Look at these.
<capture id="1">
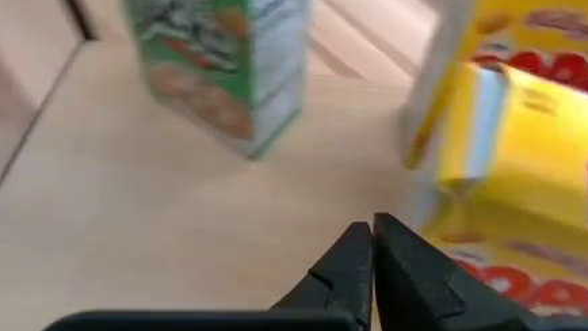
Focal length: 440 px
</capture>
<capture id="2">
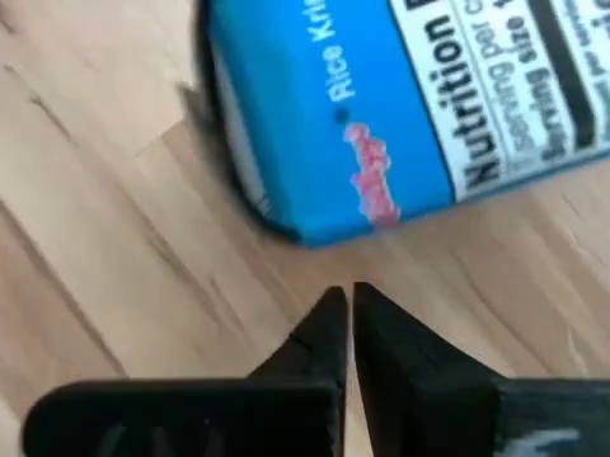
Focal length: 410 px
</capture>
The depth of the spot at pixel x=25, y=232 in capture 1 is 20.8cm.
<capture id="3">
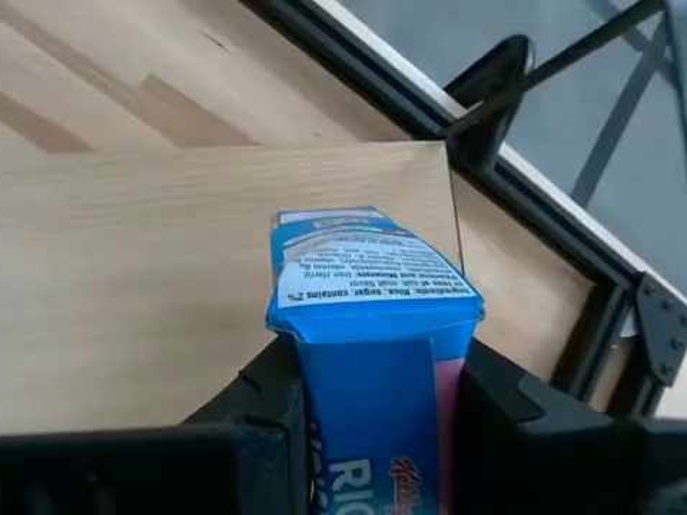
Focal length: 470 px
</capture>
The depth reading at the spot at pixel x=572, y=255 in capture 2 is 11.9cm.
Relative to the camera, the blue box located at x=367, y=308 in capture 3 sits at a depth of 8.2cm.
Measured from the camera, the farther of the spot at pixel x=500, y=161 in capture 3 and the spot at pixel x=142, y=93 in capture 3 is the spot at pixel x=500, y=161 in capture 3.
